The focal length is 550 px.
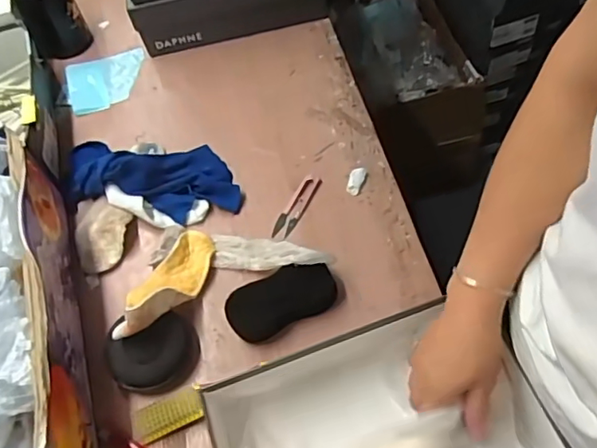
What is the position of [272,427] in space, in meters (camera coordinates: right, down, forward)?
(-0.025, 0.200, 0.545)

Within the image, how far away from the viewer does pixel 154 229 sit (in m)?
0.73

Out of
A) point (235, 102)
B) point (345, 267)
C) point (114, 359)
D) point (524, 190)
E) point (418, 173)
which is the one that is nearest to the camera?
point (524, 190)

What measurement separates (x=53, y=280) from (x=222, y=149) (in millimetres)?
286

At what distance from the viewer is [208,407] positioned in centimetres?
58.3

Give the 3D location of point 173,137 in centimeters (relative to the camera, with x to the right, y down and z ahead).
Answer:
(-17.8, -12.3, 79.5)

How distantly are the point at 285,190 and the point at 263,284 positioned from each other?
0.510 ft

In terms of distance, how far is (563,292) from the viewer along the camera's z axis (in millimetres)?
375

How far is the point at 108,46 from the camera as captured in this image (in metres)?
0.97

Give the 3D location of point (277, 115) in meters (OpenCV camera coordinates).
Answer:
(-0.030, -0.157, 0.805)

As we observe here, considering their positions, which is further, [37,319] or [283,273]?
[283,273]

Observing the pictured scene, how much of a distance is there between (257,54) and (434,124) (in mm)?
643

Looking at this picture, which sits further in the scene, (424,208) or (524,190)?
(424,208)

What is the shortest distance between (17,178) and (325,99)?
0.41 m

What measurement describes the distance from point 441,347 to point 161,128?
0.51 m

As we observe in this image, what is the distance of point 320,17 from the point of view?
2.937 ft

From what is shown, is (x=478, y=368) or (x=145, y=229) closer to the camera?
(x=478, y=368)

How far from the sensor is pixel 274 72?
0.84 meters

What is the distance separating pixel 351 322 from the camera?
25.13 inches

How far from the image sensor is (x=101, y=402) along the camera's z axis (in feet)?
2.02

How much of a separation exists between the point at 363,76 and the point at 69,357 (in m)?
0.81

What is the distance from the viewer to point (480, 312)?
18.92 inches

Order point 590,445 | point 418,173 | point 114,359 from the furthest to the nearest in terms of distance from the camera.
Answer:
point 418,173
point 114,359
point 590,445
